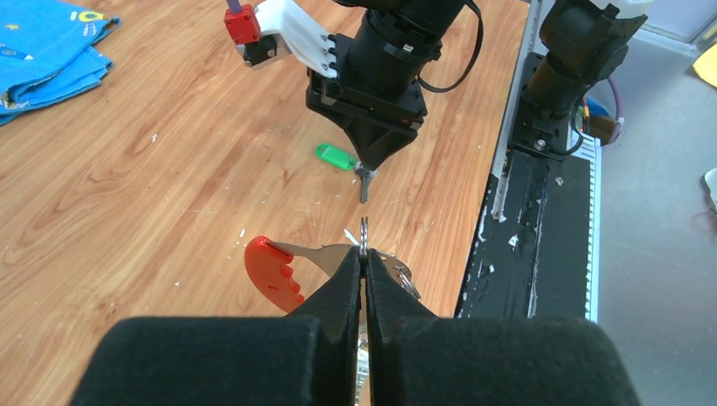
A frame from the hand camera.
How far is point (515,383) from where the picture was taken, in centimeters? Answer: 3.1 cm.
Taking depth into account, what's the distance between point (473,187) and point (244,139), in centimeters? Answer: 26.0 cm.
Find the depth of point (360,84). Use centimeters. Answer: 27.9 cm.
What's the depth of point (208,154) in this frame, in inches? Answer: 15.2 in.
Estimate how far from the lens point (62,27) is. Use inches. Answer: 17.2 in.
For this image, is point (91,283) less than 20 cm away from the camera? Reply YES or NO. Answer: NO.
